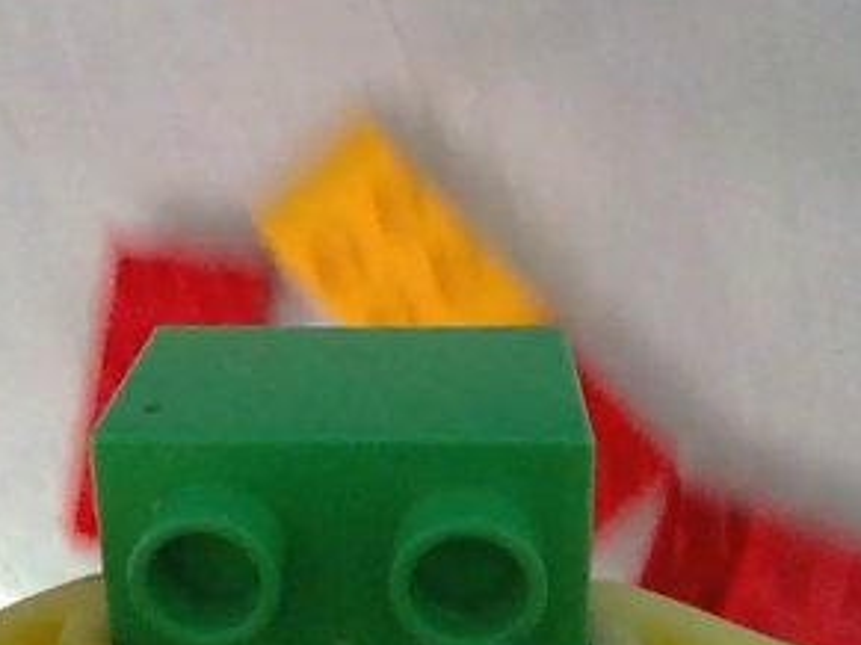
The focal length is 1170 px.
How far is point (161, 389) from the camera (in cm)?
8.3
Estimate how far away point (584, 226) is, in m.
0.237
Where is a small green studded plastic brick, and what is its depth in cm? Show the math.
Location: (341, 513)
Edges: (110, 621), (584, 621)
Span in the image = 584 - 110 = 474 px
Real span: about 3.1 cm
Distance from the camera = focal length * real span / span in the image = 1170 * 3.1 / 474 = 7.7 cm
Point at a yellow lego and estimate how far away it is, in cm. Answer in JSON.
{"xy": [362, 232], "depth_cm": 23.0}
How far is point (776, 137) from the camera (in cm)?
23.0
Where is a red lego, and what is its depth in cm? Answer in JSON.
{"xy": [158, 285], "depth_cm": 23.7}
